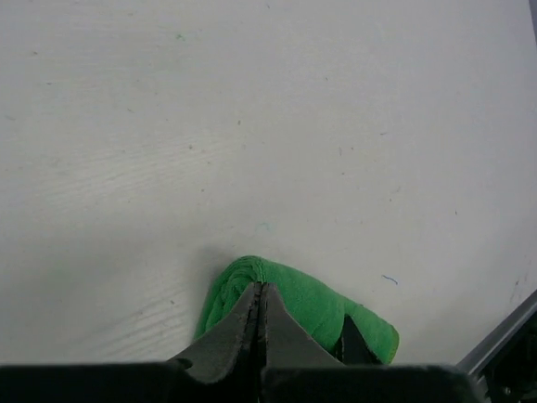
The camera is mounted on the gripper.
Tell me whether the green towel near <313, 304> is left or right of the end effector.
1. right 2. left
1.
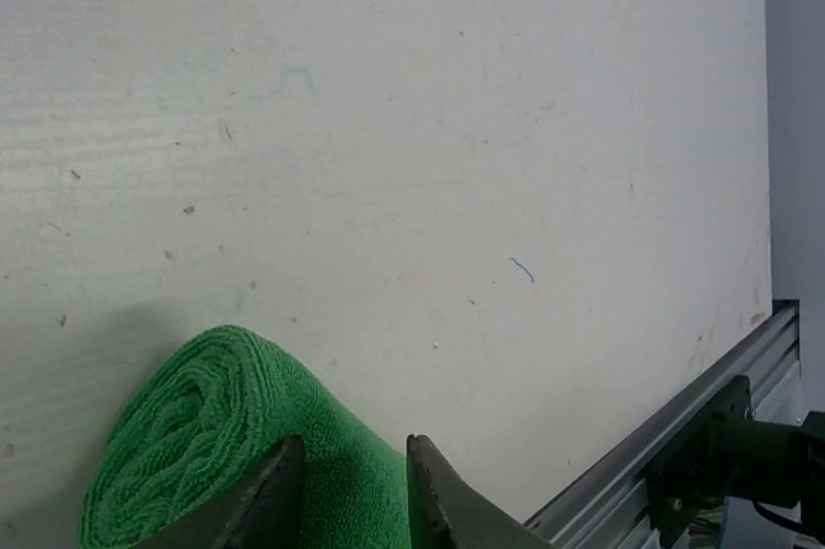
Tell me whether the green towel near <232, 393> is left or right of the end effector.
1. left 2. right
1.
